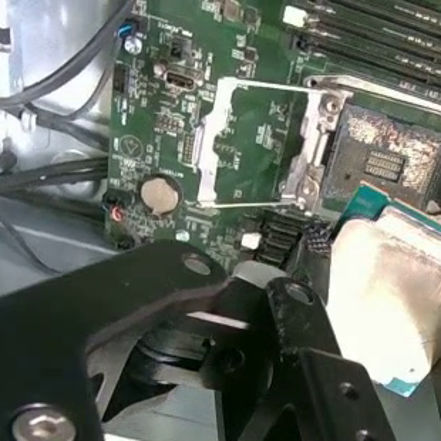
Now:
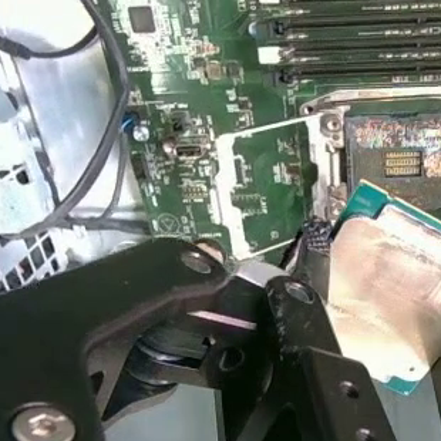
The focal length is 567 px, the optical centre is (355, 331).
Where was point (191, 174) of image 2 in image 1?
[172, 105]
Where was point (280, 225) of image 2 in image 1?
[247, 186]
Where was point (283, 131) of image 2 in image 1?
[281, 95]
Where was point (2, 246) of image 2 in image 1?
out of view
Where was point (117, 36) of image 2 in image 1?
out of view
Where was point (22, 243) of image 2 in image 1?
out of view
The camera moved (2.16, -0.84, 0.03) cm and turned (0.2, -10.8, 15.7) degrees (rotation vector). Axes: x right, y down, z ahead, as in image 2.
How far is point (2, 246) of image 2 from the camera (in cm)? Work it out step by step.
Match in image 1: out of view, so can't triangulate
Depth by eye ≈ 28.6 cm
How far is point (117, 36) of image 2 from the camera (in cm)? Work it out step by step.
Match in image 1: out of view, so can't triangulate
Depth by eye ≈ 26.3 cm
